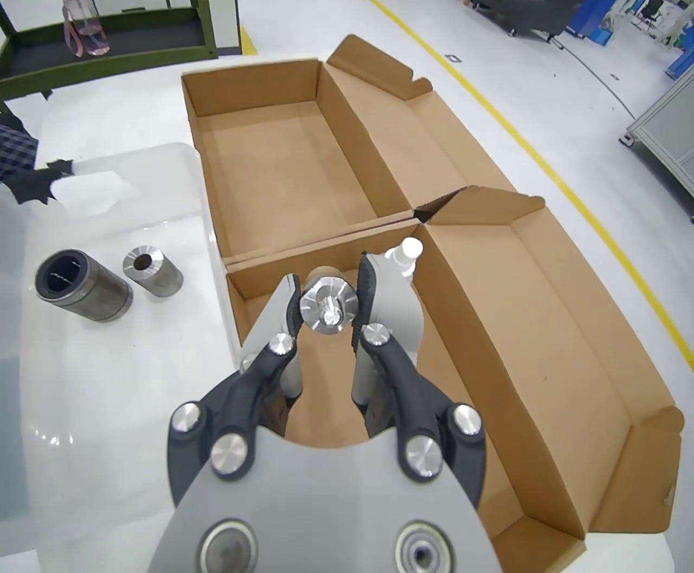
Query: Which one is less deep in the scene, the white bottle at (404, 254) or the point at (586, 100)?
Result: the white bottle at (404, 254)
Query: How far is the point at (419, 355) from me, looking through this camera? (in m)
Result: 0.294 meters
Query: What's the distance to the point at (533, 27) from the camera position? (in m)
Result: 2.401 meters
Query: How far apart, point to point, are the white bottle at (404, 254) and the point at (533, 27)? (in m)
Result: 3.986 meters
Query: Distance of the point at (433, 93) from the lens? (in m)
Result: 0.508 meters
